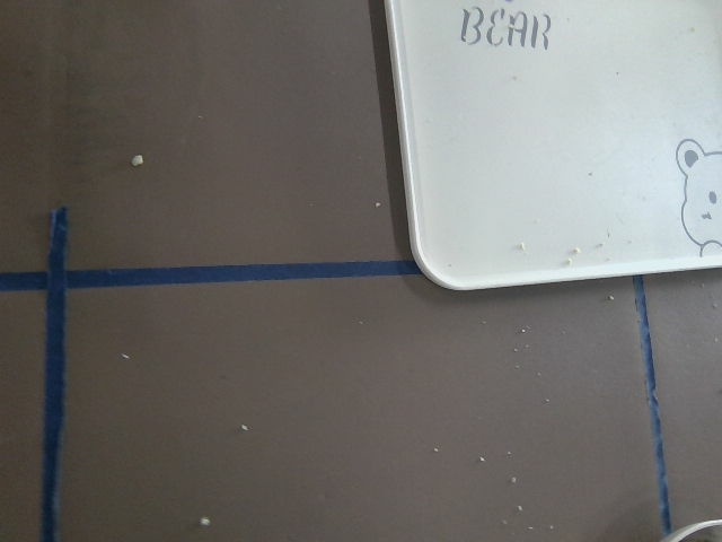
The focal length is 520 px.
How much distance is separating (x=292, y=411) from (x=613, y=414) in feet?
0.676

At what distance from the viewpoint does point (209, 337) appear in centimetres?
25.1

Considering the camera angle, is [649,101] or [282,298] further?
[649,101]

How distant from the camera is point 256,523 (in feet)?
0.832

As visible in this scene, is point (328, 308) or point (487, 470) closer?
point (328, 308)

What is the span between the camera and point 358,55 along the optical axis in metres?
0.282

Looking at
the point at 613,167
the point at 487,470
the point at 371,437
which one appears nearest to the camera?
the point at 371,437

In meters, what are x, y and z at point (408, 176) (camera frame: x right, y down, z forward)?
(0.026, -0.053, 0.288)

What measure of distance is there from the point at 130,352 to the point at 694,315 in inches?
13.88

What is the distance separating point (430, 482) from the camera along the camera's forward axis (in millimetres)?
282

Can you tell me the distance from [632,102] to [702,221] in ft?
0.322

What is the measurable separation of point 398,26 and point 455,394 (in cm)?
20.6

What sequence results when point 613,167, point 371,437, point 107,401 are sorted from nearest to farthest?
point 107,401 < point 371,437 < point 613,167

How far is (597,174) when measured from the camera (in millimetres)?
336

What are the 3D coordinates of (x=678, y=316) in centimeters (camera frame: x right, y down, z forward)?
(21.3, 2.9, 35.3)

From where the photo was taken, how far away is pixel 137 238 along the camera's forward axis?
245mm

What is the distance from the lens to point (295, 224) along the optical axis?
0.873 feet

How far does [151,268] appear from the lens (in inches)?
9.69

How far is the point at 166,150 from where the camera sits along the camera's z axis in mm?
251

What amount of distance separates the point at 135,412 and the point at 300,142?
0.152 metres

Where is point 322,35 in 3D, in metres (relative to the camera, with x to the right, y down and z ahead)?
(-0.021, -0.126, 0.277)

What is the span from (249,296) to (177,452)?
0.262 feet

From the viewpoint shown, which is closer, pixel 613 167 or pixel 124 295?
pixel 124 295
